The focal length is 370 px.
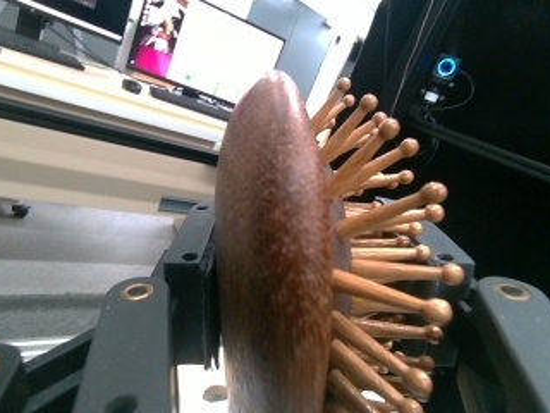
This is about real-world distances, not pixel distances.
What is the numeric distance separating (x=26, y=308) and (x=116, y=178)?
516 millimetres

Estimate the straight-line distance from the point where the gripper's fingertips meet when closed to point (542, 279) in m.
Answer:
1.225

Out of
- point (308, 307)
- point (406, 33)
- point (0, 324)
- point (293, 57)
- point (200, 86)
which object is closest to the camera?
point (308, 307)

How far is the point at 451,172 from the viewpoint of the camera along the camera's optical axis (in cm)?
131.1

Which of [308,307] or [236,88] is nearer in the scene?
[308,307]

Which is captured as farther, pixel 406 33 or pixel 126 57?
pixel 126 57

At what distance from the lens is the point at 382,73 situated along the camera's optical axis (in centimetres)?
130.4

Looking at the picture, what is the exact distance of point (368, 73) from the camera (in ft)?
4.248

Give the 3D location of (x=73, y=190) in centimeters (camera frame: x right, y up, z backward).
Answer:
(-68.8, 5.6, -123.8)

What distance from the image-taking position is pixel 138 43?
4.635ft

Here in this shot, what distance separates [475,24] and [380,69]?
35.0cm

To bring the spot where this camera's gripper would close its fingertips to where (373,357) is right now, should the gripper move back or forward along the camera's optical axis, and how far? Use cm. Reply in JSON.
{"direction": "back", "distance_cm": 3.5}

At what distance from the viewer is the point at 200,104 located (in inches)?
60.92

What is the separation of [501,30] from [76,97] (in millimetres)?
1337

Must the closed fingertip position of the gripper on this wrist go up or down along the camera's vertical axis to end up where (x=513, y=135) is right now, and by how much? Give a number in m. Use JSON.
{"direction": "up", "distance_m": 0.224}

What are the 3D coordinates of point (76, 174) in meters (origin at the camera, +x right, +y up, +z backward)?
(-0.665, 0.107, -1.218)

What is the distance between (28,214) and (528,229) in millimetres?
1926

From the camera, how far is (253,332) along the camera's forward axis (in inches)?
2.67

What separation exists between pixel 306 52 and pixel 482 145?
3631 millimetres

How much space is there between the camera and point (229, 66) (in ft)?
5.308

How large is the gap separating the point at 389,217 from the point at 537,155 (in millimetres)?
1239

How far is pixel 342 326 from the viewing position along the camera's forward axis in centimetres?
8.0

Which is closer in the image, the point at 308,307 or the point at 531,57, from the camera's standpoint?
the point at 308,307

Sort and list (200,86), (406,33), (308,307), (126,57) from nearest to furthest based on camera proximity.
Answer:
(308,307) → (406,33) → (126,57) → (200,86)

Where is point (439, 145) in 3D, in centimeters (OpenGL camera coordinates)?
(58.9, 22.0, -135.4)

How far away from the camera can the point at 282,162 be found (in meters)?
0.070

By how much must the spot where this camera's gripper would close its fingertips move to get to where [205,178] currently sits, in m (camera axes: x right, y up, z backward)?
(-0.282, 0.118, -1.349)
